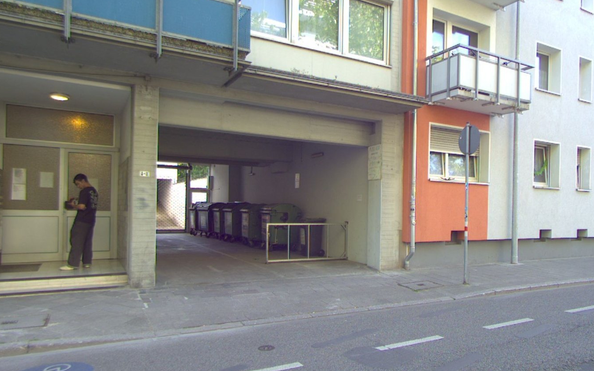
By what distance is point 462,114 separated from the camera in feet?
35.8

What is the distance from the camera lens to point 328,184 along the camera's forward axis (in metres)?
12.4

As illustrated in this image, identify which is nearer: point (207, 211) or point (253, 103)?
point (253, 103)

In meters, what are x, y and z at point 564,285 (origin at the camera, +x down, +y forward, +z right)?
(1.97, 8.38, 5.45)

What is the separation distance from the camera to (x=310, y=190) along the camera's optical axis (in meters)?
13.3

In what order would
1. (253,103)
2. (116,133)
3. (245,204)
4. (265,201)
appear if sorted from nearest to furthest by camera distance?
(253,103) → (116,133) → (265,201) → (245,204)

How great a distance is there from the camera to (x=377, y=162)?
1004cm

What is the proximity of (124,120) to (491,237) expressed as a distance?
9.49m

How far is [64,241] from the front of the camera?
9316 mm

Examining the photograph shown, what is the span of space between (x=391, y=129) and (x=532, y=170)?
18.6ft

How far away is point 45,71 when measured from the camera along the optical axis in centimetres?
750

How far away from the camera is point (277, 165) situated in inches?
590

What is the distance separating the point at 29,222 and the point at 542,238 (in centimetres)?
1330

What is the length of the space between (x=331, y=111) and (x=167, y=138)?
18.4ft

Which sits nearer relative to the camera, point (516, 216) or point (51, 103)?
point (51, 103)

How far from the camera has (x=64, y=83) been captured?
7959 millimetres

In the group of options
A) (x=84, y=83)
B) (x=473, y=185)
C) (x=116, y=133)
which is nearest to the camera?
(x=84, y=83)

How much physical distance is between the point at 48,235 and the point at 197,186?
12.6 meters

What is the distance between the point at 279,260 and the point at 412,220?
3.34 metres

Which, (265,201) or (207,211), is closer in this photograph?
(265,201)

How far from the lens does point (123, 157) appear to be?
804cm

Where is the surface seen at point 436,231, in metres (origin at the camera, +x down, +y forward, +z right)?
(1.09, 10.47, 3.46)

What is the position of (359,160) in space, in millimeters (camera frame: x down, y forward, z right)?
(-593, 10966, 1605)
